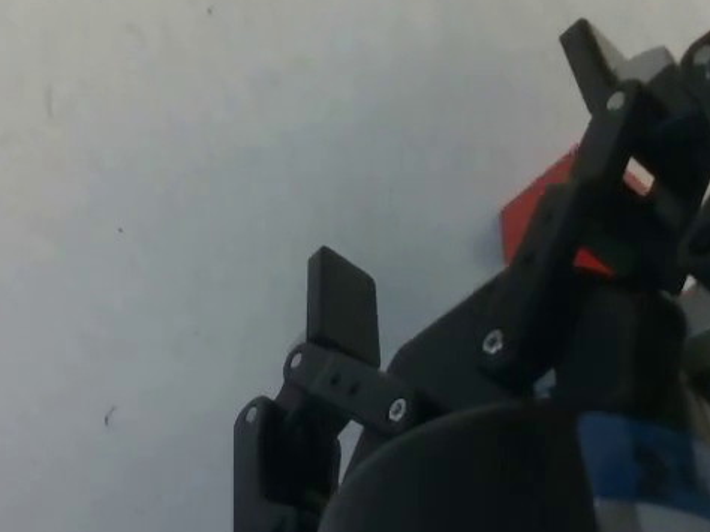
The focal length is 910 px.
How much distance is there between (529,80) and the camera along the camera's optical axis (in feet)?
1.17

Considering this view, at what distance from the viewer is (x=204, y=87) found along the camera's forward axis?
0.37 m

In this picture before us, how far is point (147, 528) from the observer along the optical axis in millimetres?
513

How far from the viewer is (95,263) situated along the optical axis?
422 mm

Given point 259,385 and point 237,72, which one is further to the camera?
point 259,385

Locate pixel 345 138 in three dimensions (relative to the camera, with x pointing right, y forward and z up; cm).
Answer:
(-0.4, 37.7, 5.3)

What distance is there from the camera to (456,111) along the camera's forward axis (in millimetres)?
366

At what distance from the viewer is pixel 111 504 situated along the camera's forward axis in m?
0.51

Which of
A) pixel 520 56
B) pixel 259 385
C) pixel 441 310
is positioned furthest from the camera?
pixel 259 385

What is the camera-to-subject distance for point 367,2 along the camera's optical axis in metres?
0.35

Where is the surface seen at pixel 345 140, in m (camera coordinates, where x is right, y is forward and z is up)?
(-0.004, 0.377, 0.052)

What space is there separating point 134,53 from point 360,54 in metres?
0.09

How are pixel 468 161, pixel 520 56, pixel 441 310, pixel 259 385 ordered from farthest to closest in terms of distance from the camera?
pixel 259 385
pixel 441 310
pixel 468 161
pixel 520 56

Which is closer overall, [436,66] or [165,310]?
[436,66]

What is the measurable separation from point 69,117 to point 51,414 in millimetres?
171

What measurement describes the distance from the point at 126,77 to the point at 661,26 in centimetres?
20.8

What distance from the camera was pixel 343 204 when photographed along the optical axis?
392 mm

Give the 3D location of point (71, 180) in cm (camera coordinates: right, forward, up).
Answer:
(-12.5, 40.0, 3.8)

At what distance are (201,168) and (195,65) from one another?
0.04 m

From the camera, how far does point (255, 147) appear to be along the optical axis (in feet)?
1.25

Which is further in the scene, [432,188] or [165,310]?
[165,310]

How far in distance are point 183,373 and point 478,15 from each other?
8.83 inches
